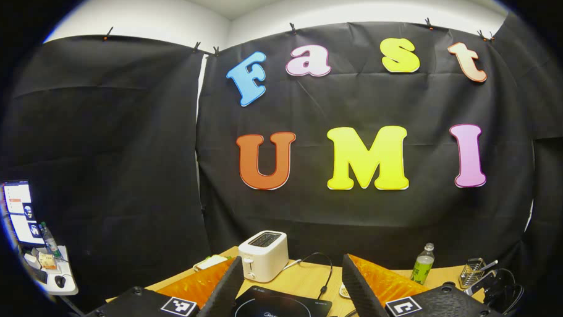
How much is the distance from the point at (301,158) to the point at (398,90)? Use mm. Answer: 547
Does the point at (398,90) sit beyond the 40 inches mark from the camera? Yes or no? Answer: no
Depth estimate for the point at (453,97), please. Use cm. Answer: 57
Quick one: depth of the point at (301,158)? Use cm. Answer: 86
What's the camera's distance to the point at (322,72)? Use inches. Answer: 32
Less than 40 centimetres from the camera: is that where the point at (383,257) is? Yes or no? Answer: no
